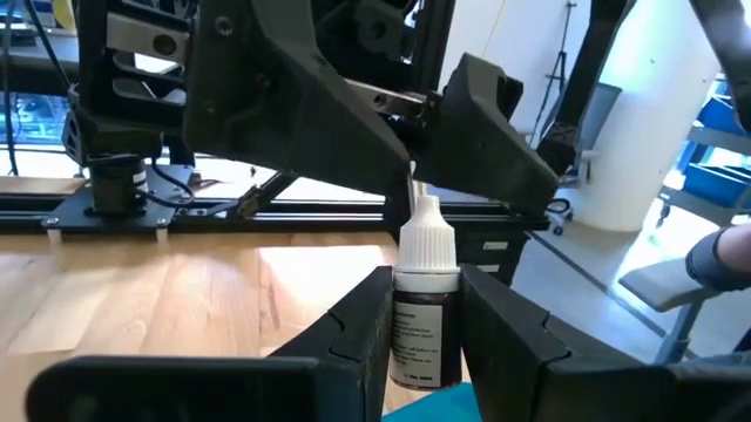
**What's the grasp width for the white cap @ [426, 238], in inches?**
It's about 0.6 inches across.

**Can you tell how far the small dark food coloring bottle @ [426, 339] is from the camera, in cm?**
9.3 centimetres.

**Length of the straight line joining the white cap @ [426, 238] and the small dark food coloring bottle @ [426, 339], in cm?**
2.5 centimetres or so.

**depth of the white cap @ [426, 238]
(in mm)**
Its depth is about 100 millimetres.

